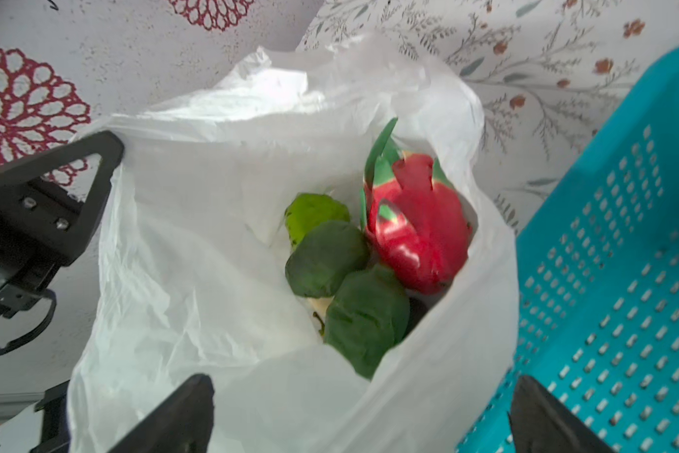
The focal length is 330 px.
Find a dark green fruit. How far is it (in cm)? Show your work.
Pixel: (332, 252)
Endpoints: (291, 289), (359, 229)
Size in the image = sqrt((359 - 291)^2 + (289 - 229)^2) = 91 px
Physical size ≈ 7.1 cm
Distance = focal length * physical size / size in the image = 330 * 7.1 / 91 = 25.7 cm
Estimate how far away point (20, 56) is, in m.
0.450
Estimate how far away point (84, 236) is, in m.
0.227
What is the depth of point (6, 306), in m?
0.210
